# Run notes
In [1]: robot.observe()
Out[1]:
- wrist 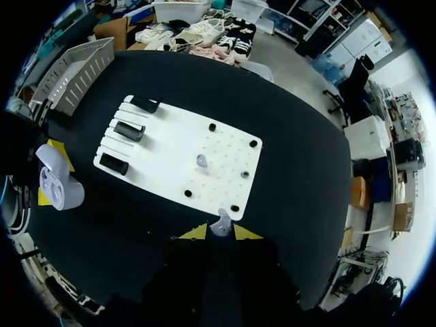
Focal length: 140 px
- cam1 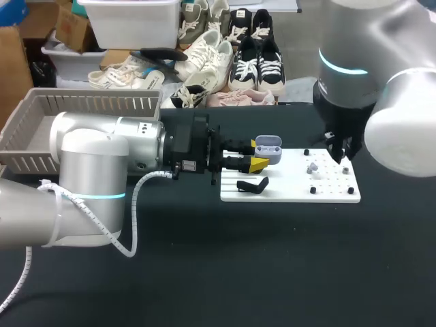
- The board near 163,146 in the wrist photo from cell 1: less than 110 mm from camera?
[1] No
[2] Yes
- [1]
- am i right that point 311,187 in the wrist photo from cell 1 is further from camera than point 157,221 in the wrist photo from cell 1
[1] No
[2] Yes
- [2]
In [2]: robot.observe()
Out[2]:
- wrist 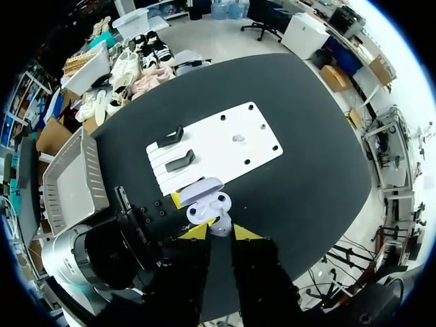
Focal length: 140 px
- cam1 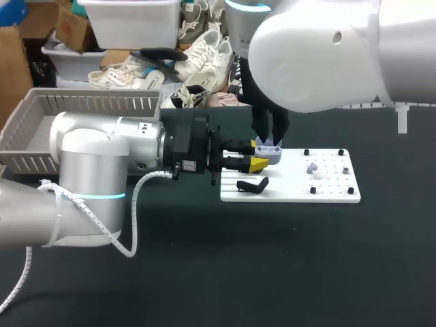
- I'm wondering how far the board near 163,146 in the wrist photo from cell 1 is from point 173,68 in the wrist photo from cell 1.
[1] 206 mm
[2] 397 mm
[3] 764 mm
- [1]
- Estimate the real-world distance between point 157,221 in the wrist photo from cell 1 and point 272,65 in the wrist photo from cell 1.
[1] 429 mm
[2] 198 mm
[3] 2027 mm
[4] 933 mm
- [3]
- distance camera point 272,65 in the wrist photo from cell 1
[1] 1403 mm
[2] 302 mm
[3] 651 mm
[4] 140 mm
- [1]
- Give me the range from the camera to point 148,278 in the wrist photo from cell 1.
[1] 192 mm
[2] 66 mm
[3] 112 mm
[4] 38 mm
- [1]
